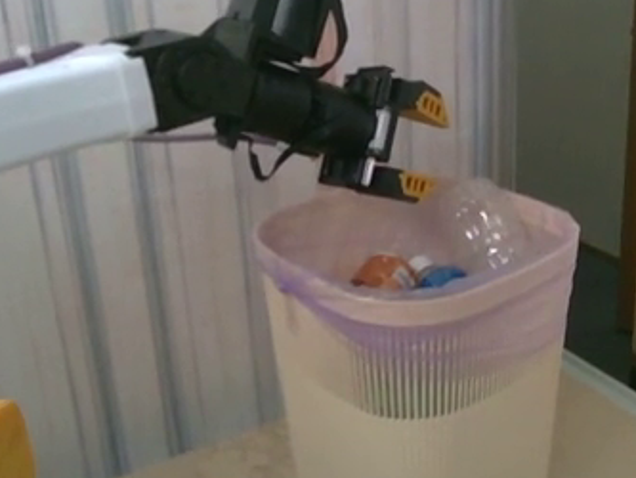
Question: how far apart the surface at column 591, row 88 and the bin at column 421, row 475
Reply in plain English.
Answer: As the crow flies, the surface at column 591, row 88 to the bin at column 421, row 475 is 235.7 centimetres.

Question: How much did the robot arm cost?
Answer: Can't tell from the photo.

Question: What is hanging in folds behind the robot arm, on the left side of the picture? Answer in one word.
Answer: Curtain

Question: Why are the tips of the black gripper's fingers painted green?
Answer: They're yellow-orange, not green.

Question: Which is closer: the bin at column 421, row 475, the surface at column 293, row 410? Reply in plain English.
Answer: Measured from the camera, the closer of the bin at column 421, row 475 and the surface at column 293, row 410 is the bin at column 421, row 475.

